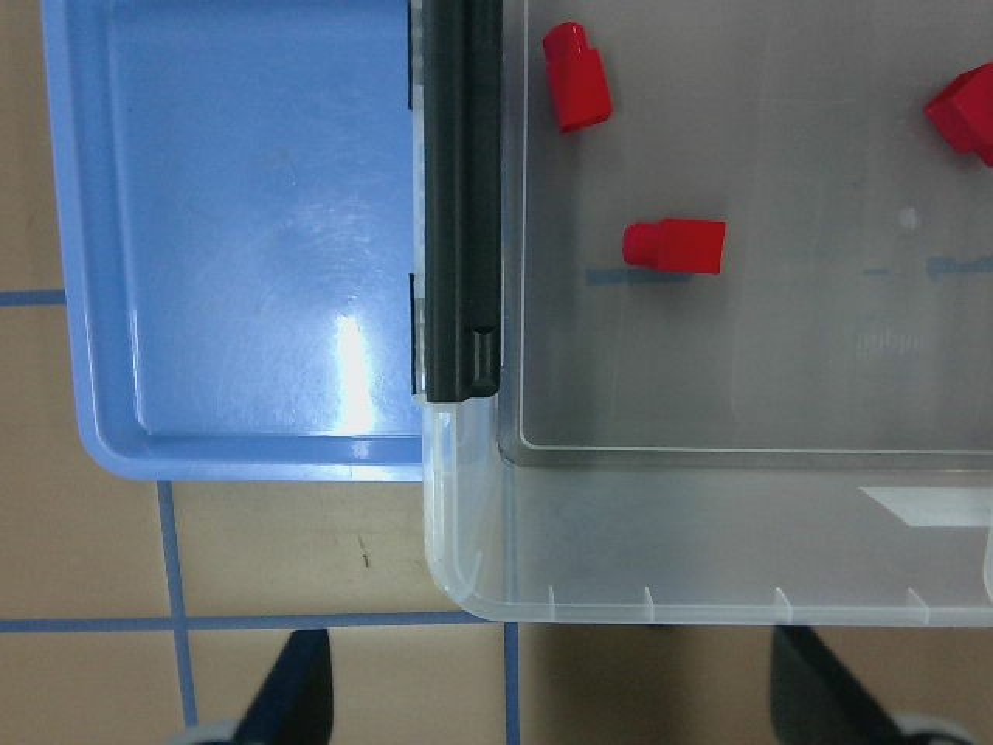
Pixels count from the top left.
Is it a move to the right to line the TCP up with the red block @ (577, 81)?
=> yep
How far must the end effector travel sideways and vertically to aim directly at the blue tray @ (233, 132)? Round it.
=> Approximately 18 cm to the left and 18 cm up.
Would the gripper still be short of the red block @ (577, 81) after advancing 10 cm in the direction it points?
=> yep
